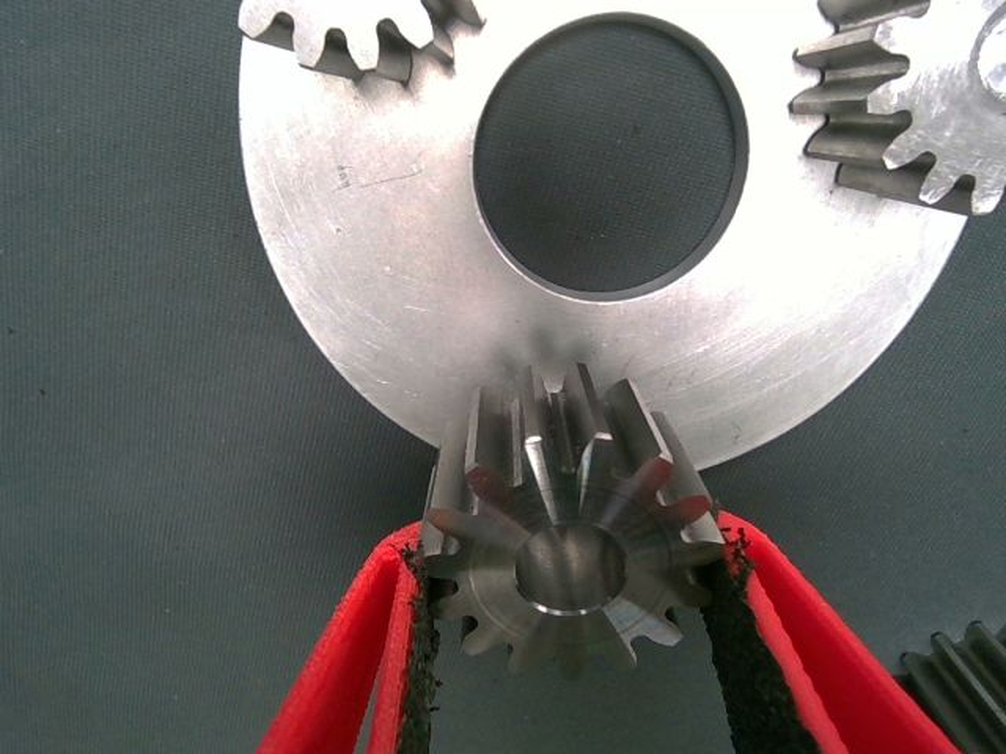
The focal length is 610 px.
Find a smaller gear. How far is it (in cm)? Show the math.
Position in the image: (568, 530)
Edge pixels: (423, 539), (708, 501)
Apparent size = √((708 - 423)² + (539 - 501)²) = 288 px
Real size ≈ 3.8 cm
Depth = focal length × real size / apparent size = 610 × 3.8 / 288 = 8.0 cm
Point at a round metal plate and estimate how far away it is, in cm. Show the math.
Position in the image: (734, 346)
Edge pixels: (261, 234), (959, 234)
Apparent size = 959 - 261 = 698 px
Real size ≈ 13.3 cm
Depth = focal length × real size / apparent size = 610 × 13.3 / 698 = 11.6 cm
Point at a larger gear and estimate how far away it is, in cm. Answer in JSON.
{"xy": [909, 95], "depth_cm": 8.1}
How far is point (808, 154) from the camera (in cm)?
10.7
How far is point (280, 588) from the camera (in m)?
0.159
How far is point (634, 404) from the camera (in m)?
0.089
